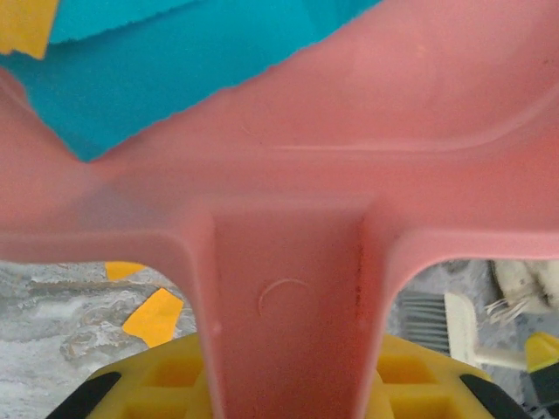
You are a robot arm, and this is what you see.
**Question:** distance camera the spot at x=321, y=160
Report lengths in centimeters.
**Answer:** Estimated at 6.2 cm.

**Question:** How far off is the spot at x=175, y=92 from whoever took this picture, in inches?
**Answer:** Estimated at 2.6 in.

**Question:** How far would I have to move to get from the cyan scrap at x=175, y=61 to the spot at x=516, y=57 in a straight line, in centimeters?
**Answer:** Estimated: 6.5 cm.

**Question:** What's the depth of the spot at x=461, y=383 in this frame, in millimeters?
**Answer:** I'd say 60 mm.

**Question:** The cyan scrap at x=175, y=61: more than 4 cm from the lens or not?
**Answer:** yes

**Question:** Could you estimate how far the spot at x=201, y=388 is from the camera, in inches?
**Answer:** Estimated at 2.4 in.

